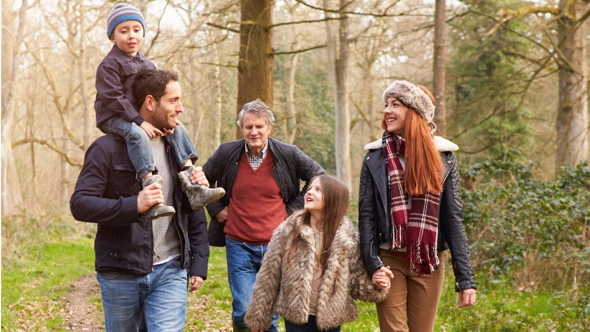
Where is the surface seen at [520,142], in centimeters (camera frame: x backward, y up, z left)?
(-2222, 92, -874)

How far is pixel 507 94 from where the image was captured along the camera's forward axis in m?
15.8

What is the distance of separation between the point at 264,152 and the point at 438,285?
6.58 feet

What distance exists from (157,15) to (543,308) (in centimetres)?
1922

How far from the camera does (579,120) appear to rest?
1536 centimetres

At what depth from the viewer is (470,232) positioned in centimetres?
955

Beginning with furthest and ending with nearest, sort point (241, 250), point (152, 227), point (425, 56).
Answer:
point (425, 56) → point (241, 250) → point (152, 227)

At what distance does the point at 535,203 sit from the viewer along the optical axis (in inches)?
358

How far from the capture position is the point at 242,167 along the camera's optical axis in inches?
201

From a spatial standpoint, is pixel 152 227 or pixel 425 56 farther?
pixel 425 56

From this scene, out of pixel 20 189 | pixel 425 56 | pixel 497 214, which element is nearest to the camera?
pixel 497 214

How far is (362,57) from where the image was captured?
27.6 m

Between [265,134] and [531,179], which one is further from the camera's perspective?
[531,179]

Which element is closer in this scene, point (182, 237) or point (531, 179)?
point (182, 237)

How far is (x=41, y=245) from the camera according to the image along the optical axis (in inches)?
535

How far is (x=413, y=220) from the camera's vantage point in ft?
12.2

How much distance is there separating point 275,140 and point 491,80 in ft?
54.4

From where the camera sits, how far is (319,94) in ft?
105

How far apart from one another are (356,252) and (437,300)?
65 centimetres

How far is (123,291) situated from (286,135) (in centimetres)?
2552

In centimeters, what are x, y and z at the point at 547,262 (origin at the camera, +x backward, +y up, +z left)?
(-834, -141, -367)

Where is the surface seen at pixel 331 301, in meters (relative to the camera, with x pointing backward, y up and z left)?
(-3.71, -0.87, -0.23)

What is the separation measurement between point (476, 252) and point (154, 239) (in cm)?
684
